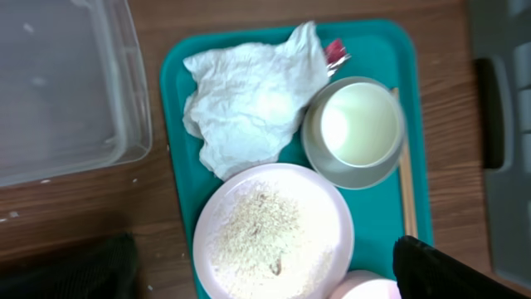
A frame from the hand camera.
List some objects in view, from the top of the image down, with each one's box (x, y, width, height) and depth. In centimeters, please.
clear plastic container: [0, 0, 152, 186]; 27.4 cm
gray plastic crate: [469, 0, 62, 288]; 33.0 cm
teal tray: [160, 20, 273, 259]; 33.8 cm
crumpled white napkin: [183, 22, 146, 158]; 26.6 cm
red foil wrapper: [324, 39, 27, 37]; 28.5 cm
white cup: [303, 77, 102, 112]; 24.5 cm
wooden chopsticks: [391, 88, 27, 150]; 35.2 cm
white plate: [192, 164, 162, 135]; 31.4 cm

